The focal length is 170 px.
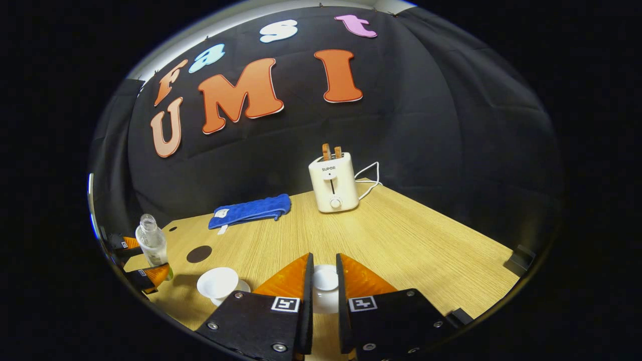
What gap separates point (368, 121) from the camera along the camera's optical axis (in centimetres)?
61.0

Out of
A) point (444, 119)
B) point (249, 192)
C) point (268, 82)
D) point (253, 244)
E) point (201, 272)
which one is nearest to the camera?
point (201, 272)

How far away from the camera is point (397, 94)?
0.529 metres

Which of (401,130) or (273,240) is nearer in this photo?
(273,240)

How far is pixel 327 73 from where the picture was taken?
0.506 metres

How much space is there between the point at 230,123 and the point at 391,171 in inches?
29.28

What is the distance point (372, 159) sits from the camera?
2.253 feet

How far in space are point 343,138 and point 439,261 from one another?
0.593 metres

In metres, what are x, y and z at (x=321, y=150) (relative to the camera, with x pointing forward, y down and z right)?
(0.650, -0.162, 0.001)

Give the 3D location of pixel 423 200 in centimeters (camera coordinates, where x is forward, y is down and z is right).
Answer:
(60.7, 8.0, 45.1)

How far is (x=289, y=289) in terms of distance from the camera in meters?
0.083

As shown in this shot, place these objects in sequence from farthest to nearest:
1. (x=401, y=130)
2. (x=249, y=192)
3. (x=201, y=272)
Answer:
(x=249, y=192) → (x=401, y=130) → (x=201, y=272)

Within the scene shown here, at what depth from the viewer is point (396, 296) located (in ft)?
0.201

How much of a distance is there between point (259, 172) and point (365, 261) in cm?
57.4

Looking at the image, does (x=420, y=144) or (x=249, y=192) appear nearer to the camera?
(x=420, y=144)

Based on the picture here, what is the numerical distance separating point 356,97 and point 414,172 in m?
0.433

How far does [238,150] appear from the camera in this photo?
1.963 ft

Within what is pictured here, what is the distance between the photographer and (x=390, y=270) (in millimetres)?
202

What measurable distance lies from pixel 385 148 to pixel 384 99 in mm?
257

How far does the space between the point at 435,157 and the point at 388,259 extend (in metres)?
0.520

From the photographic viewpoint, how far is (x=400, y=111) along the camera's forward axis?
1.823 ft

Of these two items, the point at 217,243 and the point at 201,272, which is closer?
the point at 201,272

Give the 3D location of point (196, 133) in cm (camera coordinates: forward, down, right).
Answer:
(52.0, -26.1, -55.4)
